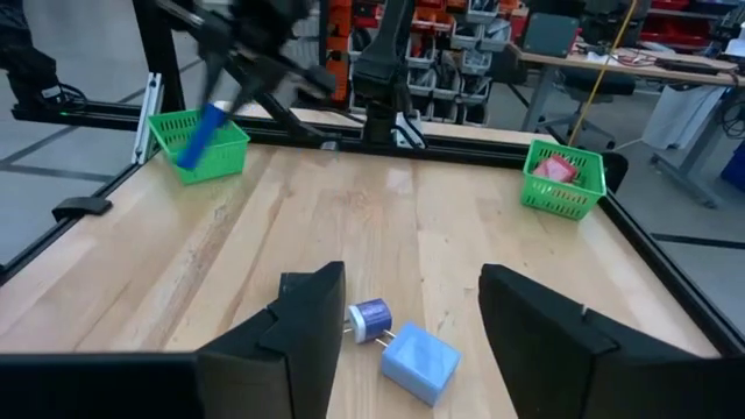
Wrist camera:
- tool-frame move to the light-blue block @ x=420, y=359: 2.7 cm to the right, then 16.8 cm down, then 15.3 cm forward
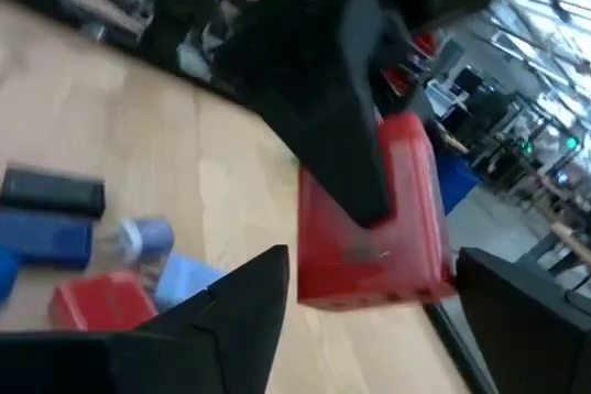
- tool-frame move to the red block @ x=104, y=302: 15.1 cm to the left, then 7.7 cm down, then 8.1 cm forward
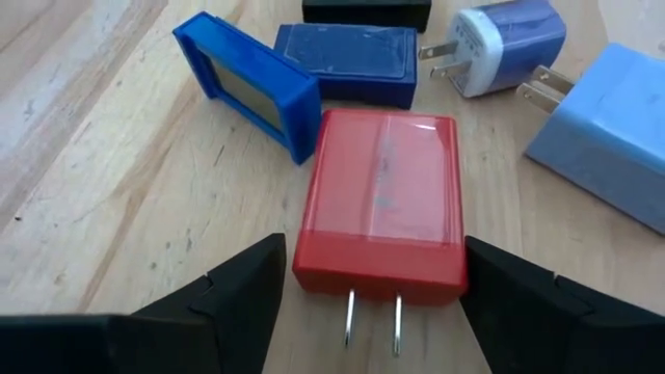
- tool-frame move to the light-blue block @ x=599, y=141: 7.2 cm to the right, then 3.3 cm up, then 0.7 cm forward
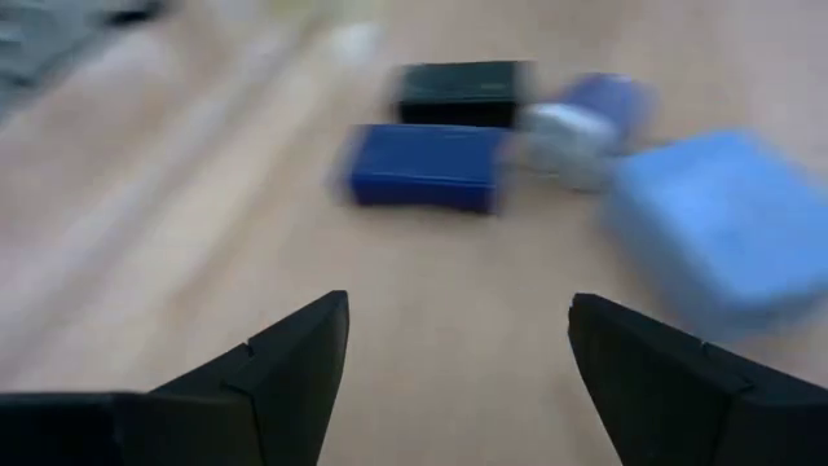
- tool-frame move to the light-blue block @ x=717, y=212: 7.2 cm to the right, then 2.2 cm up, then 1.3 cm forward
